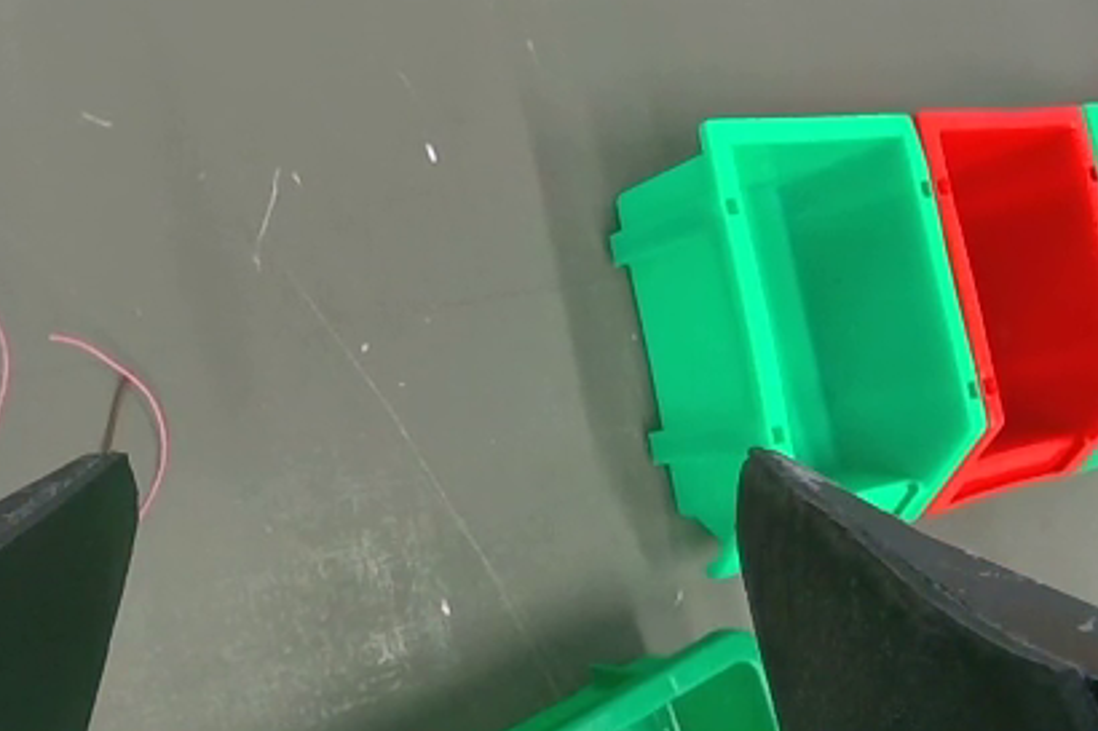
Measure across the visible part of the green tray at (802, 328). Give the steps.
Actual size ≈ 13.2 cm
Edge pixels: (651, 364), (956, 291)
Apparent size = √((956 - 651)² + (364 - 291)²) = 314 px
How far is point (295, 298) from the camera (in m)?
0.406
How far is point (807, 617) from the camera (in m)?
0.120
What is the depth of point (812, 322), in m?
0.510
